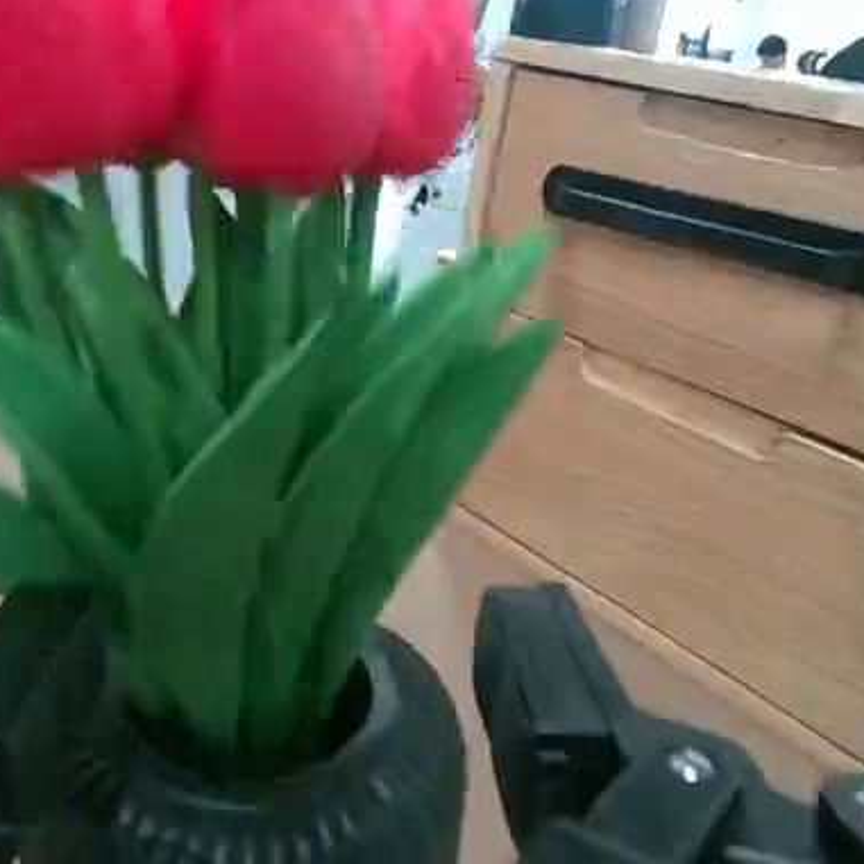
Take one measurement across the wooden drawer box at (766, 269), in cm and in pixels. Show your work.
True span ≈ 14.3 cm
Endpoints: (720, 390), (823, 124)
Apparent span = √((823 - 720)² + (390 - 124)²) = 285 px
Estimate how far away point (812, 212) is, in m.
0.42
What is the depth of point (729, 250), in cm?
42.3
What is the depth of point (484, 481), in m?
0.60
